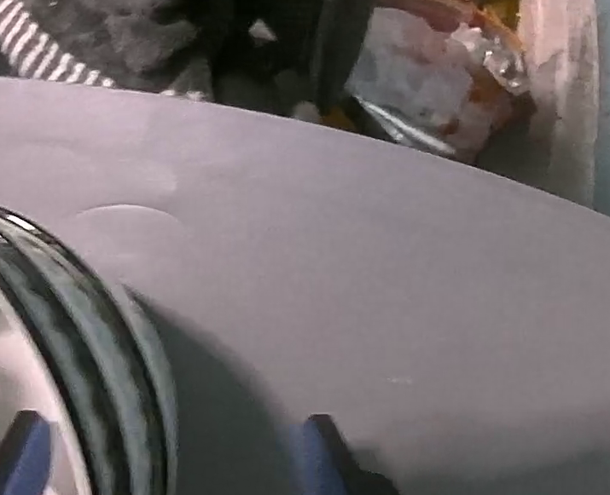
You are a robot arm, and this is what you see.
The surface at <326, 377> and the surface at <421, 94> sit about 20.1 in from each other.
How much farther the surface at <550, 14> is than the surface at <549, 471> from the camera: 15.9 in.
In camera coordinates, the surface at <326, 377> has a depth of 5.7 in.
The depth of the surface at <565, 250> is 5.7 in.
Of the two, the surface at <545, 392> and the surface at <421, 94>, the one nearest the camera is the surface at <545, 392>.
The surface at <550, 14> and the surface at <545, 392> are 22.2 in apart.
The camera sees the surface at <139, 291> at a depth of 5.7 in.
